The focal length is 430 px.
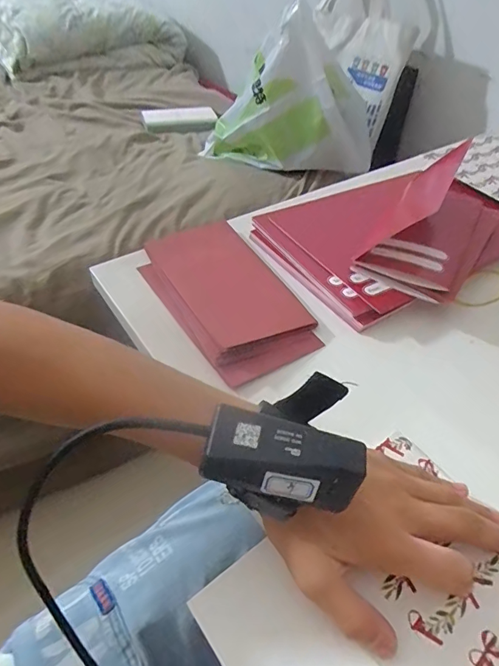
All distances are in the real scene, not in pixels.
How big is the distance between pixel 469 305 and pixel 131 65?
1.215m

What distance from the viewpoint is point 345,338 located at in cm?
36.4

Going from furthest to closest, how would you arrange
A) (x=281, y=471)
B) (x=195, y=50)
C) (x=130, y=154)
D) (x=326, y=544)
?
1. (x=195, y=50)
2. (x=130, y=154)
3. (x=326, y=544)
4. (x=281, y=471)

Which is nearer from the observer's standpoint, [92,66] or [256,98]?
[256,98]

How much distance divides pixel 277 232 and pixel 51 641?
400 millimetres

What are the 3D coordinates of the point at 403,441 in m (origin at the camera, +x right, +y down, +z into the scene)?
(0.105, 0.074, 0.288)

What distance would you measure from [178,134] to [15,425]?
2.806 ft

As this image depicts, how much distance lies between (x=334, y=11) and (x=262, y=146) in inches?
12.40

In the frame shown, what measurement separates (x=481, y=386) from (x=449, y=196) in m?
0.228

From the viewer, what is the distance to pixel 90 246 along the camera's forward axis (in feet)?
2.103

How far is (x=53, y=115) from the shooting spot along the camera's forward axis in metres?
0.975

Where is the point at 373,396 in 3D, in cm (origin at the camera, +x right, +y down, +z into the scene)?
(10.2, 5.2, 34.8)

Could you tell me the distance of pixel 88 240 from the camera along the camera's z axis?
2.129ft

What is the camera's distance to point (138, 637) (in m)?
0.300

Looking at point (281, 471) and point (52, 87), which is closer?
point (281, 471)

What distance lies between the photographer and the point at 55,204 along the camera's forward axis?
0.724m

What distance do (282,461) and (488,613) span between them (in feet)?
0.496

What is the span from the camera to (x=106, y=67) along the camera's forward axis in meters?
1.192

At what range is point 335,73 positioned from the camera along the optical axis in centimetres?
71.1

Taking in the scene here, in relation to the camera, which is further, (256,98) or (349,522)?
(256,98)

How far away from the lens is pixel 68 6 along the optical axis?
3.796 ft

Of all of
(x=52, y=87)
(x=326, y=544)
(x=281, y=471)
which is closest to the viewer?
(x=281, y=471)

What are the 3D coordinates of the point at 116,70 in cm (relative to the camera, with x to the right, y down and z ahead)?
(-36.7, -72.3, 118.6)
